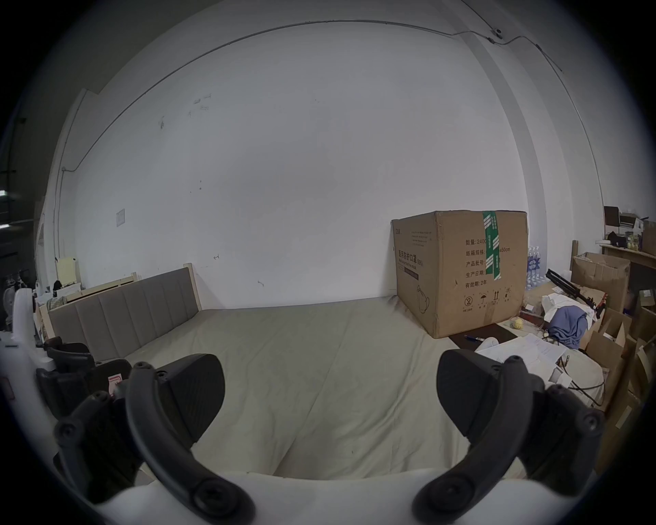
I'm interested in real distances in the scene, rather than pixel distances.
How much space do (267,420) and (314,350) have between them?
0.368 meters

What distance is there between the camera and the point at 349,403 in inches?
17.16

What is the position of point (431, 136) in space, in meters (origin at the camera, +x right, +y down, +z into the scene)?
(0.760, -0.924, 1.097)

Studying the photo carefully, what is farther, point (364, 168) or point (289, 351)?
point (364, 168)

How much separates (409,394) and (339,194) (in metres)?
1.133

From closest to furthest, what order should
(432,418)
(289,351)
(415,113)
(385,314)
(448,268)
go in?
(432,418) < (448,268) < (289,351) < (385,314) < (415,113)

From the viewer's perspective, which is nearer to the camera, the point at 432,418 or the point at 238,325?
the point at 432,418

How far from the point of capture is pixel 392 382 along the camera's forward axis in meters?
0.486

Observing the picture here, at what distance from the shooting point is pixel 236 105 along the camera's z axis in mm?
1123

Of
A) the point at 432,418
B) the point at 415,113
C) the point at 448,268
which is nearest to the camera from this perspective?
the point at 432,418

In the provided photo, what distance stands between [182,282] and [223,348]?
2.536 feet

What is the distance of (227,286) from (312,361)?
0.993 meters

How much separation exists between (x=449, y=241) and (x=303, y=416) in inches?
28.58

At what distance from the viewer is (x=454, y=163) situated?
3.660ft

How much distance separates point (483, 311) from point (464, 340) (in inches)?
6.47

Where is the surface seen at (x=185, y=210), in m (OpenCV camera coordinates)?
(-1.146, -0.423, 1.262)

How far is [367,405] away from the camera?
417 mm

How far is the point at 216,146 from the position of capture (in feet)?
3.877

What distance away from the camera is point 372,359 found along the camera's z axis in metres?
0.624

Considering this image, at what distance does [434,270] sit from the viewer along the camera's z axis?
68.0 cm

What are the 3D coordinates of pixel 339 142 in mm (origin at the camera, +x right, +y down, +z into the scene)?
(81, -817, 1153)

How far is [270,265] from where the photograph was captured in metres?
1.296
